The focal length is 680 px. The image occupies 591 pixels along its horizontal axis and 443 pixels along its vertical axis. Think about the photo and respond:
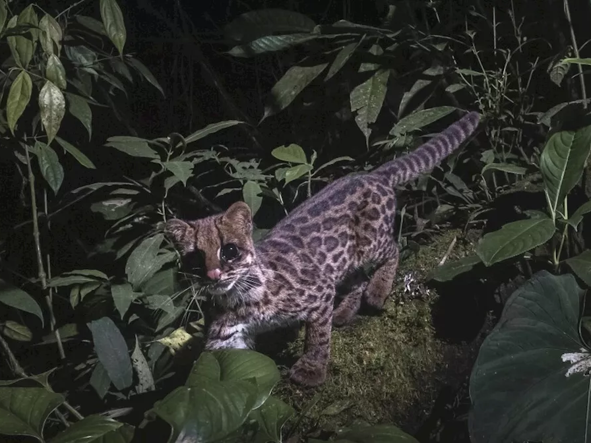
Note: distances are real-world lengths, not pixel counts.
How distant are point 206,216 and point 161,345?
2.82ft

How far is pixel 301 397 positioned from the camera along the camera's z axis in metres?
2.86

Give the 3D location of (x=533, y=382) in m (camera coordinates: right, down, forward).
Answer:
(0.67, 0.45, 1.87)

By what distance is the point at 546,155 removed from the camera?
2.22 meters

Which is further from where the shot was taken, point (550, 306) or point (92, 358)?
point (92, 358)

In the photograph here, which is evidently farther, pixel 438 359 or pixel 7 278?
pixel 7 278

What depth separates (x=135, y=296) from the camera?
10.2 ft

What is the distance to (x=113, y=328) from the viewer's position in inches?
105

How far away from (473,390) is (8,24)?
83.2 inches

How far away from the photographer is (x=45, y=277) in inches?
131

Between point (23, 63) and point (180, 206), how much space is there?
1491 mm

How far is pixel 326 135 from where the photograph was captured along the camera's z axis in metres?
4.16

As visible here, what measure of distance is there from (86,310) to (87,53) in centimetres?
124

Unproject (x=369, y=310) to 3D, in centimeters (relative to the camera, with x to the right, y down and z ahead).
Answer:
(38, 46, 348)

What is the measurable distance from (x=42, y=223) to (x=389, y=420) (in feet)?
6.86

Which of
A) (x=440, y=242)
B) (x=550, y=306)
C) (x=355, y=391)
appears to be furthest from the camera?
(x=440, y=242)

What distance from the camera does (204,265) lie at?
3.12 meters

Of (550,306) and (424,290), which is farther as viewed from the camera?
(424,290)

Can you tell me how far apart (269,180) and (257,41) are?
900 mm

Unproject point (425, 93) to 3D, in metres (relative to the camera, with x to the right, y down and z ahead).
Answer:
(0.74, -0.73, 3.83)

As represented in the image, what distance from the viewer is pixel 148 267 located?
3.09 metres

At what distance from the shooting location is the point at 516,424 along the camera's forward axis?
1.83 meters

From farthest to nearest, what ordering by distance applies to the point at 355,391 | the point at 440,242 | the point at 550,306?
the point at 440,242, the point at 355,391, the point at 550,306
